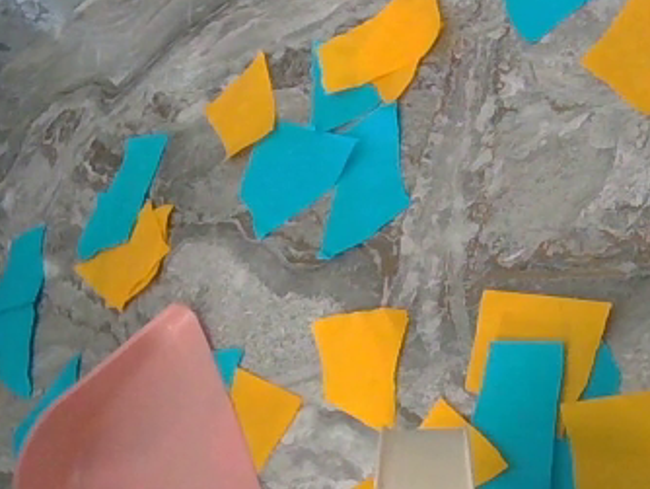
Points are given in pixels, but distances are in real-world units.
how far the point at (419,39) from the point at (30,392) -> around 32.6 cm
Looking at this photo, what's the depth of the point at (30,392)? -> around 49.8 cm
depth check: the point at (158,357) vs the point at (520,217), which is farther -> the point at (158,357)
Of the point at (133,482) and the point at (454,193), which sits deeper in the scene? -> the point at (133,482)
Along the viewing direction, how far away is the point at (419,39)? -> around 37.3 cm
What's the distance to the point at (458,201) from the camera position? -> around 32.4 cm
